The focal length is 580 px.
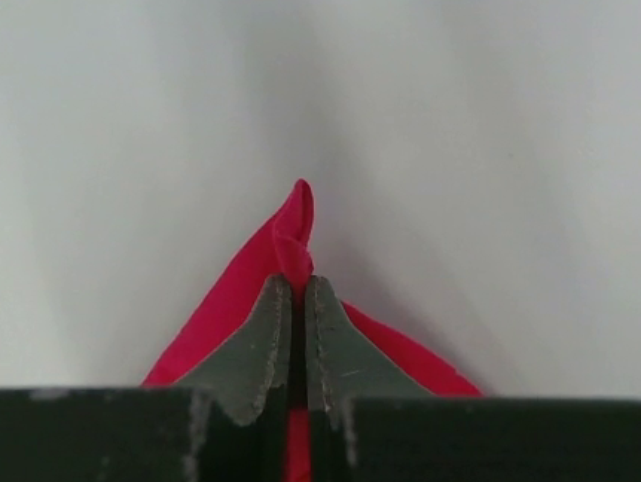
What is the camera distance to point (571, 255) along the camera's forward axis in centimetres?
18.7

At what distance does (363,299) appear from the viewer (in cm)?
20.1

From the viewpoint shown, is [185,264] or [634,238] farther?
[185,264]

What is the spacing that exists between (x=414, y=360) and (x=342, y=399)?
11.1 cm

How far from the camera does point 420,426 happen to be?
34mm

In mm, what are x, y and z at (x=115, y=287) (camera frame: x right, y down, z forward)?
(-80, 18, 224)

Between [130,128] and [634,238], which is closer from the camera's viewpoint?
[634,238]

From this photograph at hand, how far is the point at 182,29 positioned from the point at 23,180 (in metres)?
0.091

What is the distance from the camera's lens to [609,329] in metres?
0.185

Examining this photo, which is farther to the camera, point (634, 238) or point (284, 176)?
point (284, 176)

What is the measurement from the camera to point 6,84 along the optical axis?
0.236 metres

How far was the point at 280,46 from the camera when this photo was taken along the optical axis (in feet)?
0.681

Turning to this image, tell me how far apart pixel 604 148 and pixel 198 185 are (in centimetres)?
13.9

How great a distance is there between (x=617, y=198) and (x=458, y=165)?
5.0 cm

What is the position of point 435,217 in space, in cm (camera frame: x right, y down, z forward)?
(3.8, -0.8, 19.6)

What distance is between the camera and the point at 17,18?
235 millimetres

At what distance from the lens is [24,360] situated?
0.770 feet

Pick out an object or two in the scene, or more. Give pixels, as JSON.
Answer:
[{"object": "red cloth", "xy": [296, 228]}]
